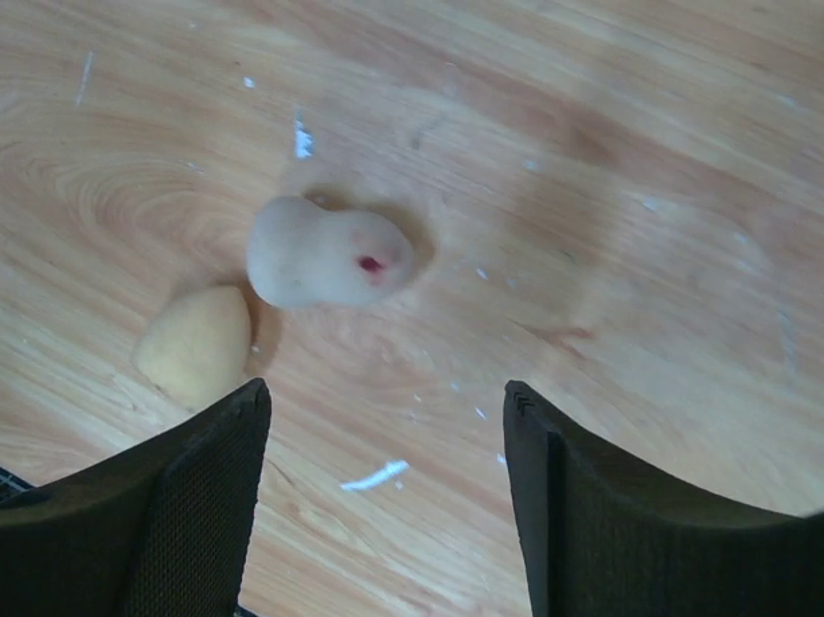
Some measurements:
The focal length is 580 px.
(1) To line the pale sponge at x=324, y=256 up vertically with the tan sponge at x=195, y=343 in the picture, must the pale sponge at x=324, y=256 slide to the left?
Solution: yes
(2) Which side of the pale sponge at x=324, y=256, right or left as the camera sees it, would you poke so that it slides farther from the tan sponge at x=195, y=343?
Solution: left
